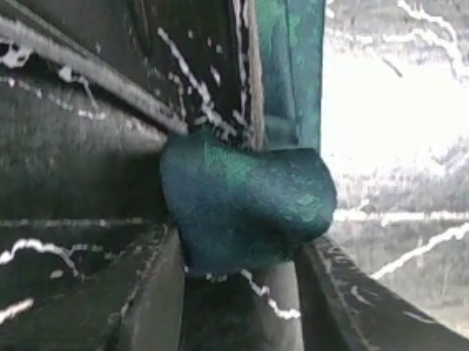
In reality, the fabric @ <243, 208> is 4 centimetres wide.
